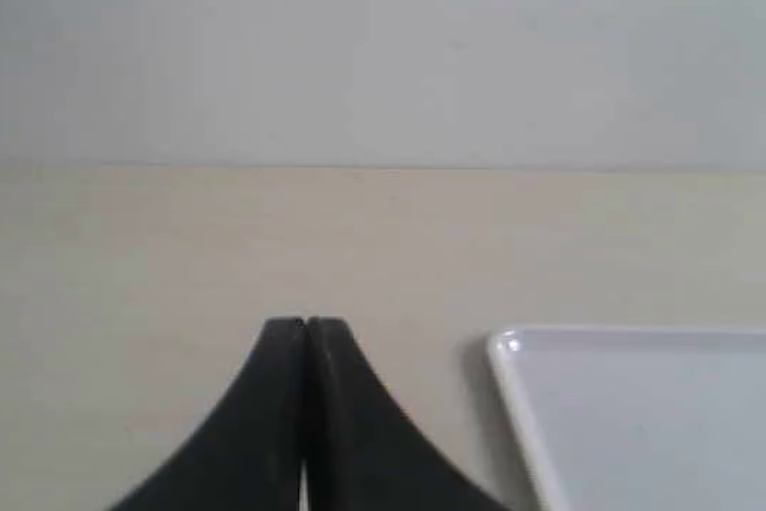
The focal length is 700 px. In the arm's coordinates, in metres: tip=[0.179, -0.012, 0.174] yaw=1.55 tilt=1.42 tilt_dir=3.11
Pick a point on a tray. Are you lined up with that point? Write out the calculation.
Tray: at (523, 420)
Spot straight below the gripper: below the image
Error right in the image ~ 0.126 m
Error up in the image ~ 0.186 m
Image right, in the arm's axes = (cos(yaw), sin(yaw)) = (cos(1.55), sin(1.55)) = (0.021, 1.000)
Image up, in the arm's axes = (-sin(yaw), cos(yaw)) = (-1.000, 0.021)
Move = error right * image right + error up * image up = 0.126 * (0.021, 1.000) + 0.186 * (-1.000, 0.021) = (-0.183, 0.130) m
New position = tip + move = (0.179, -0.012) + (-0.183, 0.130) = (-0.004, 0.118) m
Distance to move = sqrt((-0.183)**2 + 0.130**2) = 0.224 m
Lined up (within 0.02 m)? 0.224 >= 0.02, so no
